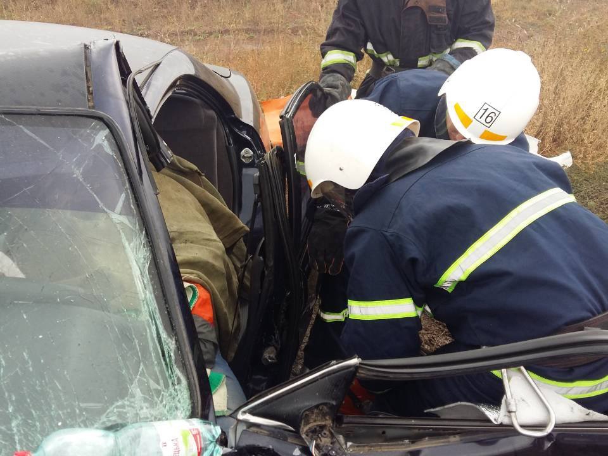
From this photo, how wide is the helmet with number 16 located at (493, 95)?
about 0.25 metres

What's nearer the camera in this picture, the helmet with number 16 located at (493, 95) or the white safety helmet located at (351, 144)?
the white safety helmet

Please compute the straight-line distance between the black work glove located at (327, 239) and the white safety helmet located at (351, 144).
about 0.31 metres

The black work glove located at (327, 239) — depth?
about 1.93 metres

